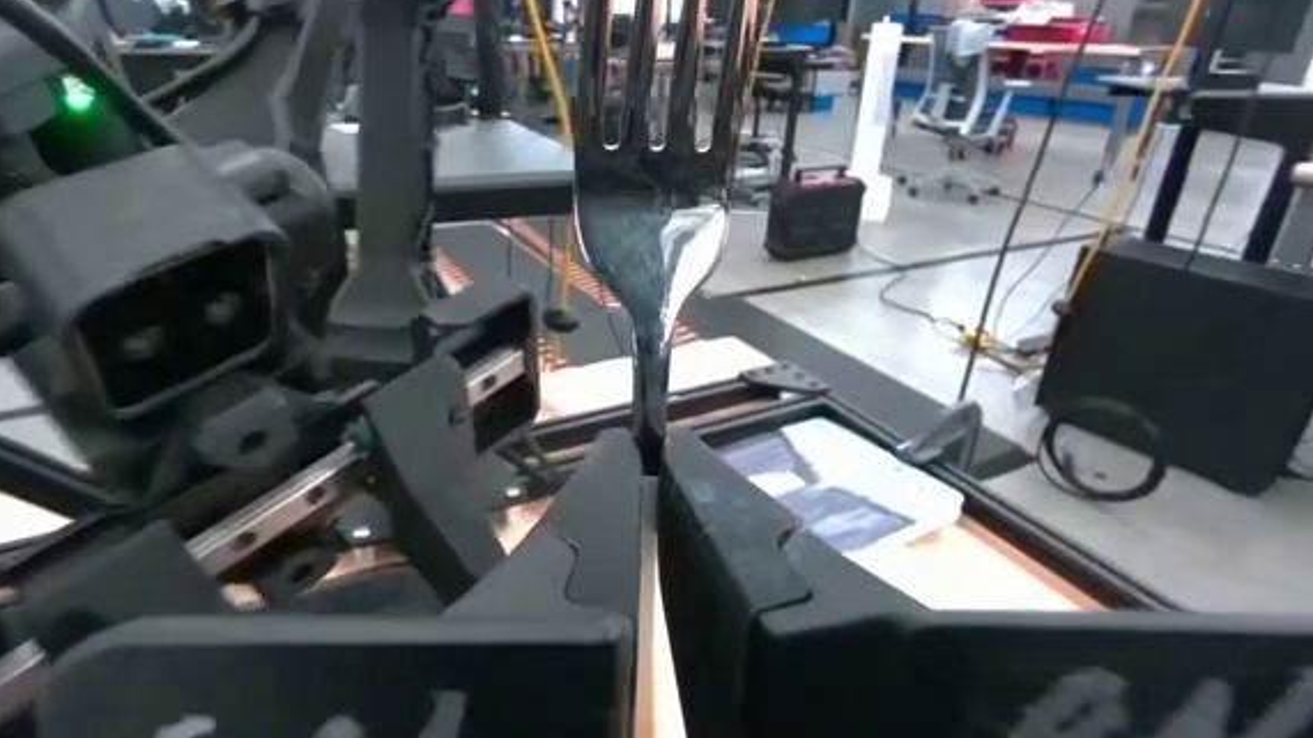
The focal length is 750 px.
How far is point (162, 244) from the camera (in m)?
0.152
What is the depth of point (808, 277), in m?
3.483
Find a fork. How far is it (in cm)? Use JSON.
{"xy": [654, 187], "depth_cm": 9.7}
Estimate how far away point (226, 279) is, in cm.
16.4
